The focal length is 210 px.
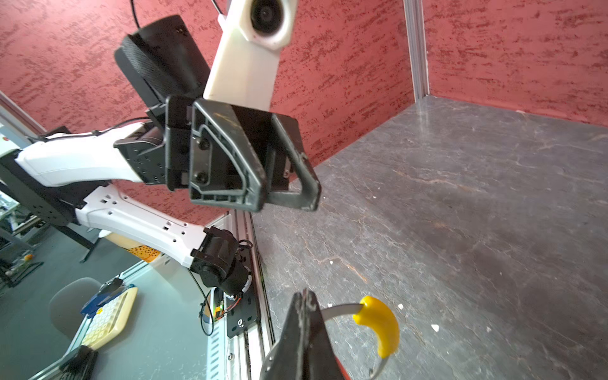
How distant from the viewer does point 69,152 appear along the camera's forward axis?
271mm

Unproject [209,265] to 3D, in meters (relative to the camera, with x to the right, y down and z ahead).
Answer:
(-0.166, 0.139, 0.389)

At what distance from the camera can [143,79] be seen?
19.9cm

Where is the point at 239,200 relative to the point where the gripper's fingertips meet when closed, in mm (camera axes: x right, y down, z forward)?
(-32, -42, 21)

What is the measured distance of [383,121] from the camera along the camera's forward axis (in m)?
0.792

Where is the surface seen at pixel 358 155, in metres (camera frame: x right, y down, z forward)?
(0.181, -0.085, 0.660)

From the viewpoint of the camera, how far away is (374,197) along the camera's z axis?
51.1 cm

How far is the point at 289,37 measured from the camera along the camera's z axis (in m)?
0.145

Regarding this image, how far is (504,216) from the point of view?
0.358 meters

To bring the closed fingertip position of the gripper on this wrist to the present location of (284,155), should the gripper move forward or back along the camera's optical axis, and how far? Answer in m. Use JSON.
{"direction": "forward", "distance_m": 0.071}

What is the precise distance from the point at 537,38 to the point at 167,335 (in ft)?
3.224

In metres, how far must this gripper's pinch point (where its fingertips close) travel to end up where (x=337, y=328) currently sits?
0.309

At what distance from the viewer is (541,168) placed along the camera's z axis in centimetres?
39.0

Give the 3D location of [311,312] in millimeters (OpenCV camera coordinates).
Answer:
(4, 44, 80)

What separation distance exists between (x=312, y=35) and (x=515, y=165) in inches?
21.79

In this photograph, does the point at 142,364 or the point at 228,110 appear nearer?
the point at 228,110

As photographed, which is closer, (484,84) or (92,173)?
(92,173)

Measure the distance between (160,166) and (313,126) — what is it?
1.781 feet

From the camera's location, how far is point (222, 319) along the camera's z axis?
44.7 centimetres

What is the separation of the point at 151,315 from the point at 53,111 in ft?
1.695

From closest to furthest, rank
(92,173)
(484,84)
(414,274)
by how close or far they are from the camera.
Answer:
1. (92,173)
2. (414,274)
3. (484,84)

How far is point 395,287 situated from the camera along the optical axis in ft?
1.157

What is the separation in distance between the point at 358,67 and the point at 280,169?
641 mm

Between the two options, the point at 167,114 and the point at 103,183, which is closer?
the point at 167,114

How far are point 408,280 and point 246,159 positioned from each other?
1.176ft

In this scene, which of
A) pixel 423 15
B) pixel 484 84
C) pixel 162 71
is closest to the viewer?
pixel 162 71

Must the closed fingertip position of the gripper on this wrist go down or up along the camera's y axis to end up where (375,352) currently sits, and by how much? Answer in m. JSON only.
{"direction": "down", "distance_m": 0.174}
